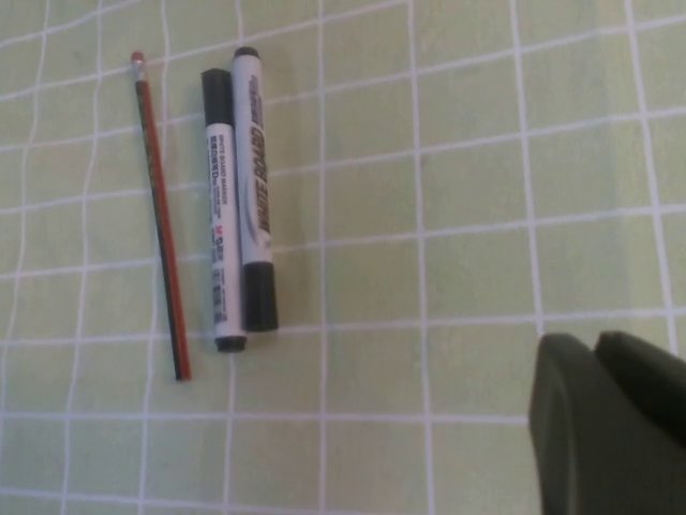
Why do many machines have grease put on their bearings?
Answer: Grease reduces friction and wear between the moving parts.
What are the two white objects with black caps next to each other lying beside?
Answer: The two markers are lying to the right of a red and black pencil.
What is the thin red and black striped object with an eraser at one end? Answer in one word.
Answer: Pencil
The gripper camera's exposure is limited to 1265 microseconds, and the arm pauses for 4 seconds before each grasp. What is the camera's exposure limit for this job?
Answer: 1265 microseconds
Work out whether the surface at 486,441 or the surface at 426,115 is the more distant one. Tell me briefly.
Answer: I think the surface at 426,115.
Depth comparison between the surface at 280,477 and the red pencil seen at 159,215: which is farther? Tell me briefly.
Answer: Looks like the red pencil seen at 159,215.
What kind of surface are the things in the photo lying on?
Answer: A pale green surface with a white grid
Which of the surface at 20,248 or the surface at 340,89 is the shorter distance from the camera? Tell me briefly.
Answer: Pretty sure it's the surface at 340,89.
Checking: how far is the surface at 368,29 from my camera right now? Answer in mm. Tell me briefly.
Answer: Roughly 328 mm.
